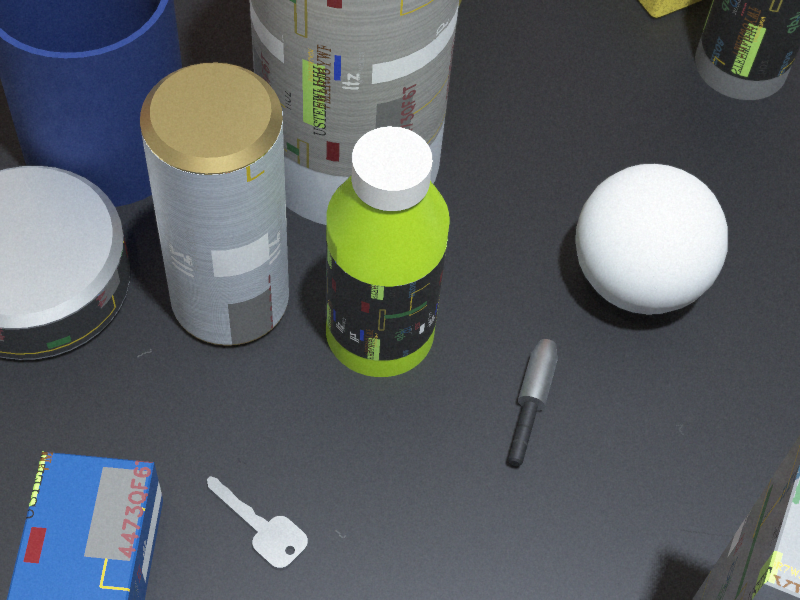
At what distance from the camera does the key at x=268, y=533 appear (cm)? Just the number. 57.4
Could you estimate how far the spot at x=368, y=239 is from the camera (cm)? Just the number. 53.8
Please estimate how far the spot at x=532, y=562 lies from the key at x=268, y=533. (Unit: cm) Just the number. 10.9
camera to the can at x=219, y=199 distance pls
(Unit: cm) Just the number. 52.5
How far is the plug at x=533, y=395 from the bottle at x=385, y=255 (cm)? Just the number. 10.6
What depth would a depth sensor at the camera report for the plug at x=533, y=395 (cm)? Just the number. 60.4
